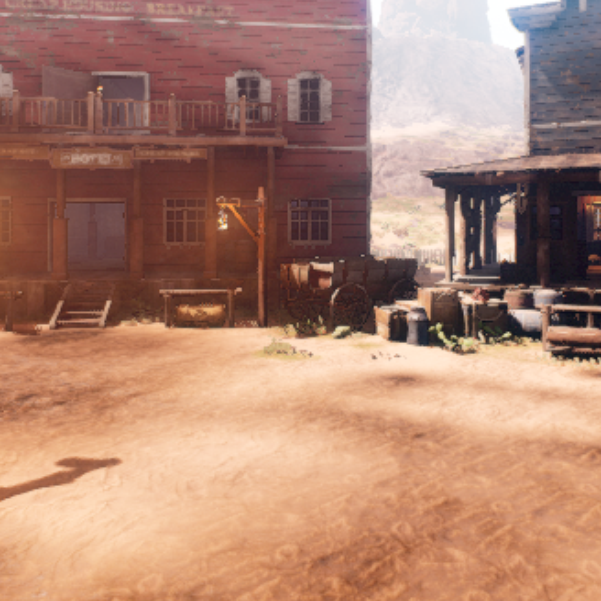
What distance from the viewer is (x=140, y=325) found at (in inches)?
578

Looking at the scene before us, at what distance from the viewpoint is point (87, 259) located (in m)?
25.7

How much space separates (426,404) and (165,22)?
1534 centimetres

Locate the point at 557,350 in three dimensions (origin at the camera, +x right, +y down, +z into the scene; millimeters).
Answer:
(4699, 862, 10730)

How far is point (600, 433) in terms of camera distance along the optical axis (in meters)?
7.10

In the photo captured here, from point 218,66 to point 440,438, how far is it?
15.1 m

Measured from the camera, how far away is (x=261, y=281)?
14291 mm

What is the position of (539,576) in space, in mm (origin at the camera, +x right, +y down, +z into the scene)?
(1688, 1903, 4355)

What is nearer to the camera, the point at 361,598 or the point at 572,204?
the point at 361,598

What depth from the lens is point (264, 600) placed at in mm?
4152

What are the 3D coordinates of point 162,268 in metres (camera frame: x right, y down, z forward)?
(-4.41, -1.13, 18.96)

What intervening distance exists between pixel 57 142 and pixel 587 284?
13776 mm

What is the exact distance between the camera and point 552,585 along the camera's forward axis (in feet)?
14.0

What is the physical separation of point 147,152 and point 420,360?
9.18 meters

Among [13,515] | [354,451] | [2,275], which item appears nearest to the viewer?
[13,515]

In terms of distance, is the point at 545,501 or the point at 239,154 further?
the point at 239,154

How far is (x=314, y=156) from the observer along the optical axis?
61.9 ft

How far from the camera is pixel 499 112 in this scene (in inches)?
2886

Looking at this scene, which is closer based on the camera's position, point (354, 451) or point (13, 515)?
point (13, 515)

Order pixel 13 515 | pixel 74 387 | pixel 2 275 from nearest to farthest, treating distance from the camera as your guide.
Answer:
pixel 13 515 → pixel 74 387 → pixel 2 275

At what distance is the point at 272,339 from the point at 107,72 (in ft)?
35.9

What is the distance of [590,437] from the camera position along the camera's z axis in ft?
23.0

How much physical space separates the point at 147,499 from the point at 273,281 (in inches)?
436
